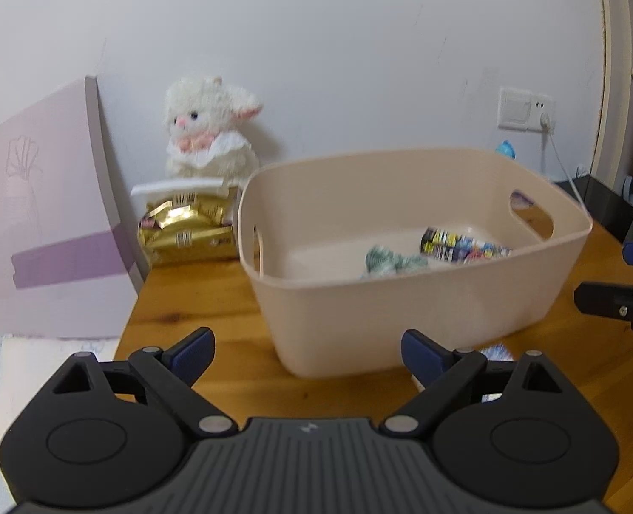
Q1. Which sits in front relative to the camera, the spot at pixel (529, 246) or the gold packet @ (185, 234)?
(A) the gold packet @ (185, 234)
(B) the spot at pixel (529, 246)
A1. (B) the spot at pixel (529, 246)

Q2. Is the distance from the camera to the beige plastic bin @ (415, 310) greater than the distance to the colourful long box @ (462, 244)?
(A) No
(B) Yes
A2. (A) No

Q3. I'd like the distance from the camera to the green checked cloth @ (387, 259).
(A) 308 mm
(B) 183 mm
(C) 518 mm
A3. (A) 308 mm

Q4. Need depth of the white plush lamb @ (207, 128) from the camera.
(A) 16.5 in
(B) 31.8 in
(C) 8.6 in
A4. (A) 16.5 in

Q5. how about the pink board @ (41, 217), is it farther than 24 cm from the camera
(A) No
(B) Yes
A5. (B) Yes

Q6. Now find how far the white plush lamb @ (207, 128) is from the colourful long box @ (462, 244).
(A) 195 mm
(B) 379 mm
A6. (B) 379 mm

